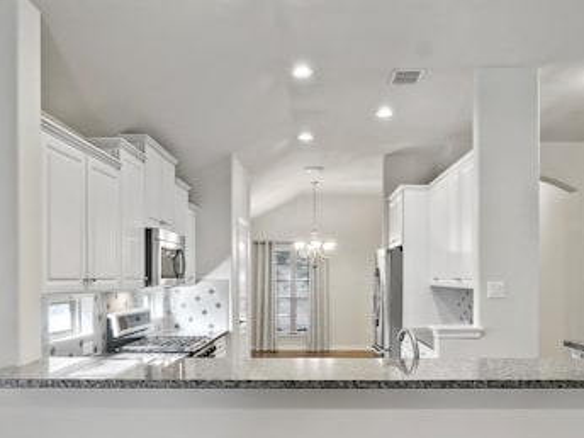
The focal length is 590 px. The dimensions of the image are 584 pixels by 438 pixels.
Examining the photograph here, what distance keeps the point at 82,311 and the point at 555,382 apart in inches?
114

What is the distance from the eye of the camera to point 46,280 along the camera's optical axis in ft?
8.32

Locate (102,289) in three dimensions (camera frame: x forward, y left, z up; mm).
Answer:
(3260, 1036, -394)

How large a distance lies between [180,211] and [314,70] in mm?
1978

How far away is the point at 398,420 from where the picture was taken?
6.64ft

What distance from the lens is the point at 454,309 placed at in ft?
17.7

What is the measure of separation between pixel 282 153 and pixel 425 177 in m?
1.56

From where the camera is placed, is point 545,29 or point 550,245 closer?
point 545,29

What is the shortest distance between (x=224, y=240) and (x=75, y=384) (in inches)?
147

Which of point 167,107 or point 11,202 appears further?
point 167,107

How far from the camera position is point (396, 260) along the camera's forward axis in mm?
5617

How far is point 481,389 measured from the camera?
78.1 inches

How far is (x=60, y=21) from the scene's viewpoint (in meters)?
2.60

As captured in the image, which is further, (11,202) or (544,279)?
(544,279)

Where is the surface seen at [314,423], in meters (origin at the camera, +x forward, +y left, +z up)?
(2.05, -0.08, -0.74)

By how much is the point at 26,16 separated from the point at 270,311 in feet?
26.8

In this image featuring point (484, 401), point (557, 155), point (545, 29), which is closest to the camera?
point (484, 401)

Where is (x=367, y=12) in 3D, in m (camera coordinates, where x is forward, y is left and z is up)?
(2.82, -0.36, 0.96)

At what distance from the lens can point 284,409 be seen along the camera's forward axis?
206cm

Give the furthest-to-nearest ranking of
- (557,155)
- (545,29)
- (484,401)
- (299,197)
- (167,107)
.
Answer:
(299,197), (557,155), (167,107), (545,29), (484,401)

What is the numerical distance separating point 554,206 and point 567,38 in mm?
3476

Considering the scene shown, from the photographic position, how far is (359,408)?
204cm

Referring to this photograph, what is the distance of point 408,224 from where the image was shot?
5403mm
